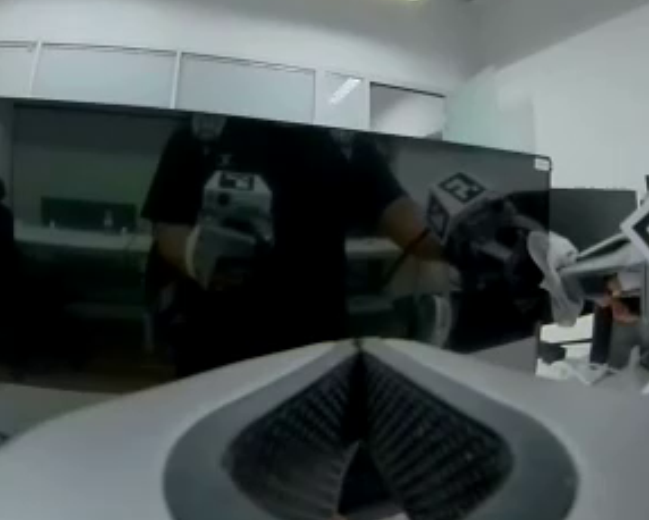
### Which is closer to where the photo was taken from, the point at (559, 23) or the point at (507, 98)?
Options: the point at (559, 23) | the point at (507, 98)
the point at (559, 23)

### What's the z-distance of the point at (373, 103) from the camera?
Options: 189cm | 282cm
282cm

### The point at (373, 103) and the point at (507, 98): distance?
Options: 215cm | 127cm | 621cm | 366cm
127cm

### Next, the distance between the point at (559, 23) and the point at (57, 169).
Options: 601cm | 328cm
328cm

### Based on this photo, what's the distance between the point at (607, 160) and the point at (298, 85)?
Options: 508cm | 2185cm | 1054cm | 245cm
245cm

### Find the depth of the point at (73, 230).
Options: 11cm | 6cm | 3cm | 20cm
20cm

### How far does the point at (607, 160) lie from the point of view of this shot?
Options: 111cm | 67cm | 41cm | 183cm
183cm

### what is distance of the point at (298, 85) to the camera
Options: 832cm | 257cm | 143cm | 463cm
257cm

